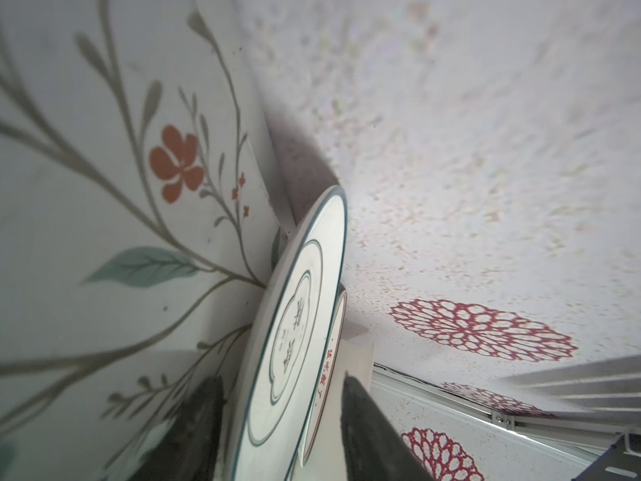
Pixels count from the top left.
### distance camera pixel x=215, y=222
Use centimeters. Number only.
7.7

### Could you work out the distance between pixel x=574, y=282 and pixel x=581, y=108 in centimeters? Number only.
13.7

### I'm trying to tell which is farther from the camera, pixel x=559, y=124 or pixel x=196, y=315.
pixel x=559, y=124

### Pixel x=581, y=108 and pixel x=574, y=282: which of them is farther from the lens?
pixel x=574, y=282

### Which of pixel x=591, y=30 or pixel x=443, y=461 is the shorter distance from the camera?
pixel x=591, y=30

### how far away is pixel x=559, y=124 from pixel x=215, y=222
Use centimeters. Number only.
13.2

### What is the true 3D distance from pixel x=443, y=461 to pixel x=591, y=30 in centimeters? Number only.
83.1

